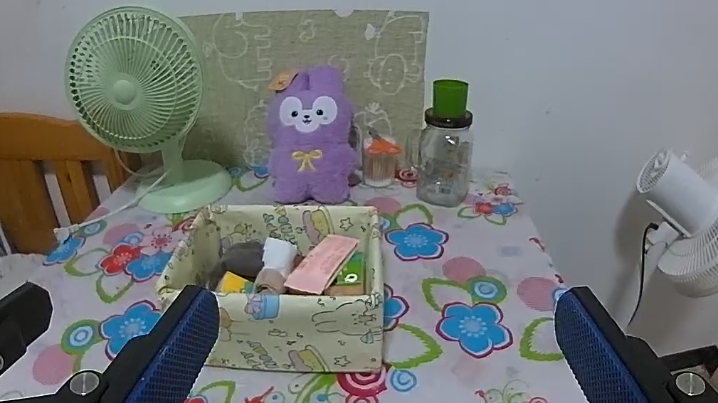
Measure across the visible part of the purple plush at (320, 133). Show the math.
Actual size ≈ 12.5 cm
Edges: (270, 135), (349, 133)
Apparent size = √((349 - 270)² + (135 - 133)²) = 79 px
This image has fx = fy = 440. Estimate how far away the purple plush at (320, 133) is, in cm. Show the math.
Depth = focal length · actual size / apparent size = 440 · 12.5 / 79 = 69.6 cm
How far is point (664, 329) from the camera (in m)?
1.03
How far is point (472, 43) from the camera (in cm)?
71.2
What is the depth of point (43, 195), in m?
0.81
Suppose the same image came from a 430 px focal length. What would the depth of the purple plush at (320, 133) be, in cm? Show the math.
Depth = focal length · actual size / apparent size = 430 · 12.5 / 79 = 68.0 cm
